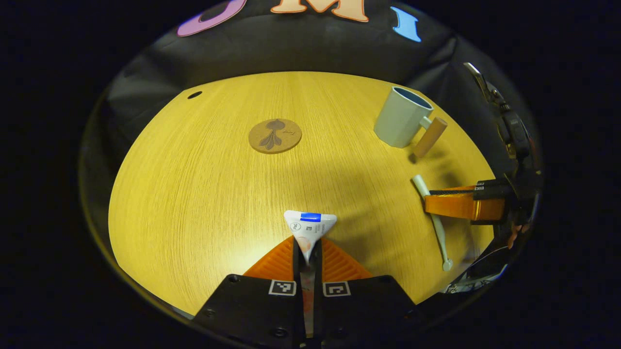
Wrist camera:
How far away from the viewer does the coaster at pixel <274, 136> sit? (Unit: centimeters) 23.3 centimeters from the camera.
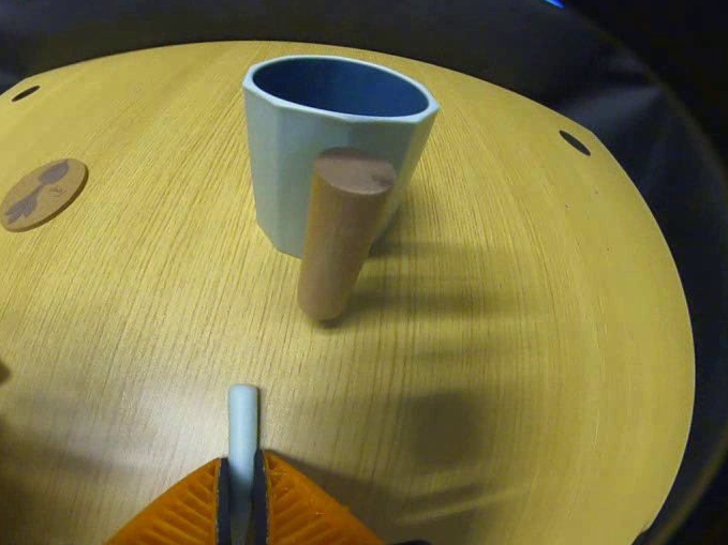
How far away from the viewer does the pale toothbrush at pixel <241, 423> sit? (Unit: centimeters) 12.6 centimeters from the camera.
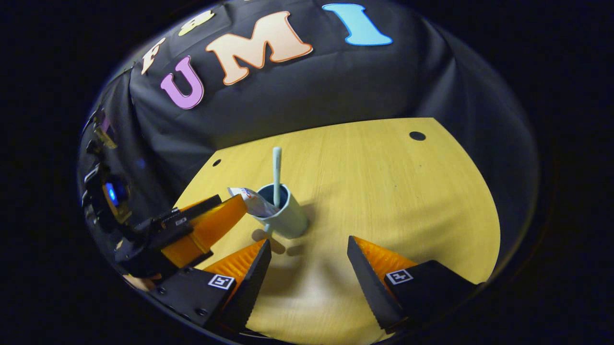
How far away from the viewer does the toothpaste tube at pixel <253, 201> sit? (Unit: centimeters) 20.8 centimeters from the camera.
